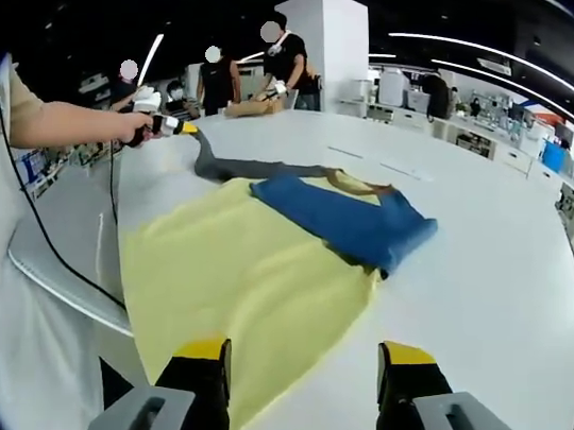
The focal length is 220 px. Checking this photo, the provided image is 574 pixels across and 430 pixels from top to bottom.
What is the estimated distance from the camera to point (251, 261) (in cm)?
25.6

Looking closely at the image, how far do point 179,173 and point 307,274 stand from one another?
1.576 feet

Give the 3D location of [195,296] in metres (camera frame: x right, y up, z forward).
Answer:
(-0.100, -0.086, 0.216)

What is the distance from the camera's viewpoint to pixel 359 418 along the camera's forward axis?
0.102 meters

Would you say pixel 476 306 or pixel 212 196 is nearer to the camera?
pixel 476 306

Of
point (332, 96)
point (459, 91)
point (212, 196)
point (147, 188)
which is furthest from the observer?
point (459, 91)

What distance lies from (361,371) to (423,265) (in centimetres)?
15.4

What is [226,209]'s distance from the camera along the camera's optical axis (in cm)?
36.0

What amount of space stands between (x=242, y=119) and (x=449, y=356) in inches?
53.59

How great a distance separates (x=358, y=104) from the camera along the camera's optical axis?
2.689 meters

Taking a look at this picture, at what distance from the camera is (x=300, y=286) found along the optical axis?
220mm

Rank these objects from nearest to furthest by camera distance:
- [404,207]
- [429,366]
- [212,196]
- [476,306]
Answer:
1. [429,366]
2. [476,306]
3. [404,207]
4. [212,196]

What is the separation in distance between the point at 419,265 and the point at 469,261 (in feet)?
0.282

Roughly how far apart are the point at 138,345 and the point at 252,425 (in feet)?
0.457

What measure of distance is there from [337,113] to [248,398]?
3357 mm

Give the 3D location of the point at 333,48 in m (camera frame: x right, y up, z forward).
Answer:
(0.606, 2.394, 2.502)

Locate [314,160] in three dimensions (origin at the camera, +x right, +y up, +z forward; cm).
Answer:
(6.5, 13.3, 53.7)

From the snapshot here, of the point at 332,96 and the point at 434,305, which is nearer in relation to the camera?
the point at 434,305

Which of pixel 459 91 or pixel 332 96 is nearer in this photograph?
pixel 332 96

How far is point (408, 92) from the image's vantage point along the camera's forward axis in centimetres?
194.3

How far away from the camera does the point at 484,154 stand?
2.983m

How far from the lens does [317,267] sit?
0.242 m

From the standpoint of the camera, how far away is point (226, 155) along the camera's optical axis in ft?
2.088
